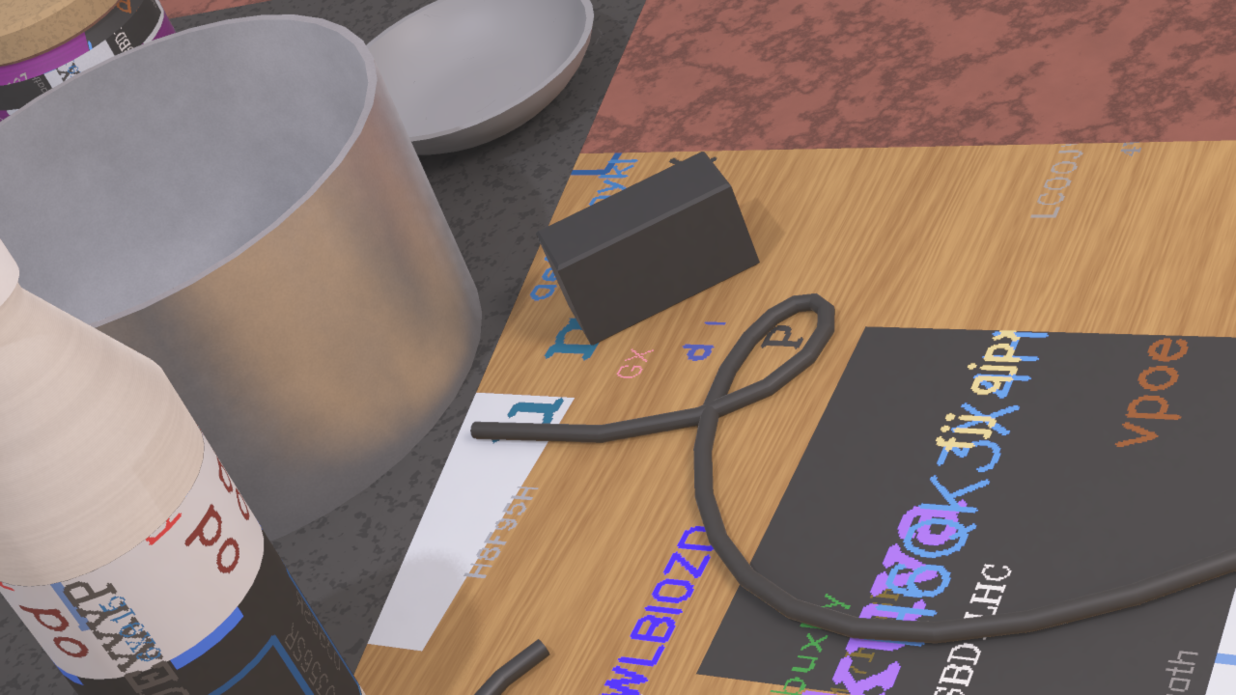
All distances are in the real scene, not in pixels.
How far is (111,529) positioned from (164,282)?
30.4 centimetres

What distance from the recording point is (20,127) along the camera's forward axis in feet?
2.292

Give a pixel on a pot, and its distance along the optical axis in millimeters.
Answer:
(296, 306), 592 millimeters

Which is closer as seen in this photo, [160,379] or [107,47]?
[160,379]

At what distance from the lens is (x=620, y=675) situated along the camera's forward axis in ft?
1.753

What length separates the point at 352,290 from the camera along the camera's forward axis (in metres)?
0.605

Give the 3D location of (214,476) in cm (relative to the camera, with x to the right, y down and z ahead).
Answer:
(-9.6, 3.1, 48.2)

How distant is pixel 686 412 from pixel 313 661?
143 mm

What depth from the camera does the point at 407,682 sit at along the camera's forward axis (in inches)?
22.01

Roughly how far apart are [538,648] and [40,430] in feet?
0.517

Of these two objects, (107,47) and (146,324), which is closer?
(146,324)

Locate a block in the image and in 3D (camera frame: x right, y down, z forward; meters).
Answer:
(649, 247), at (0.010, -0.031, 0.635)

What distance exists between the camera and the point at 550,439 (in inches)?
24.24

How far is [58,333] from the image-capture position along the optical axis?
1.485 ft

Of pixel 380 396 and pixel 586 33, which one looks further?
pixel 586 33

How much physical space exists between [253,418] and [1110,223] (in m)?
0.262

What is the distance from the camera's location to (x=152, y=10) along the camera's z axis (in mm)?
781

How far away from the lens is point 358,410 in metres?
0.619

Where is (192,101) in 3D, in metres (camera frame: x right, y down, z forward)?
(-0.150, -0.087, 0.717)
